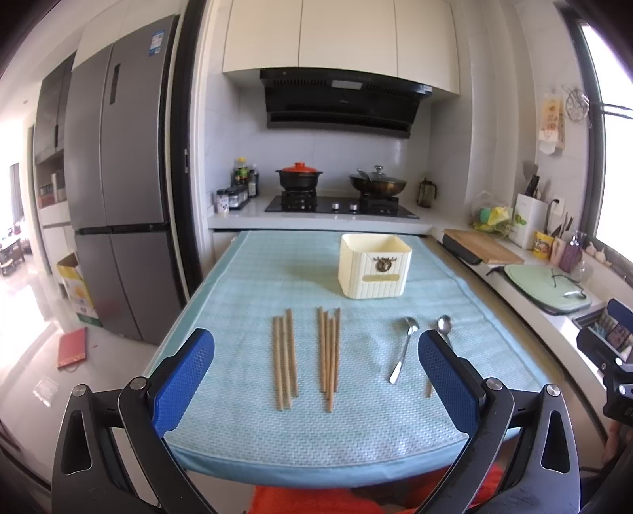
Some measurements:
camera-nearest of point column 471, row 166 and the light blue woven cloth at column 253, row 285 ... light blue woven cloth at column 253, row 285
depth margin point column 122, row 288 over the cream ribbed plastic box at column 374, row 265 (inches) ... 21.1
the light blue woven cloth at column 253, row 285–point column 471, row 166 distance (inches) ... 45.8
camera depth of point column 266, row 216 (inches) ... 40.9
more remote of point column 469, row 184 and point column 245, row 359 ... point column 469, row 184
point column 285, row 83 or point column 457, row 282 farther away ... point column 285, row 83
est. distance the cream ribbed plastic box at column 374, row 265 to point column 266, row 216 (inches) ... 25.0
